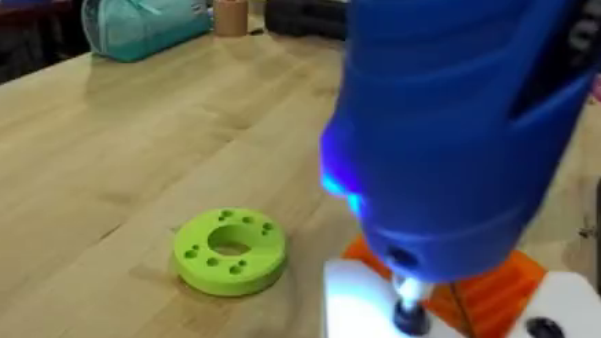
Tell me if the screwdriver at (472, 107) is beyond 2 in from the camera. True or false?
true
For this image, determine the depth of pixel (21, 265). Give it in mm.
380
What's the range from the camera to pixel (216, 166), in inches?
20.3
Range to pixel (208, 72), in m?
0.722
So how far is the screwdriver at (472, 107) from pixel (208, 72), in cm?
65.2
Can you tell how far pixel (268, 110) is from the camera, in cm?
63.6
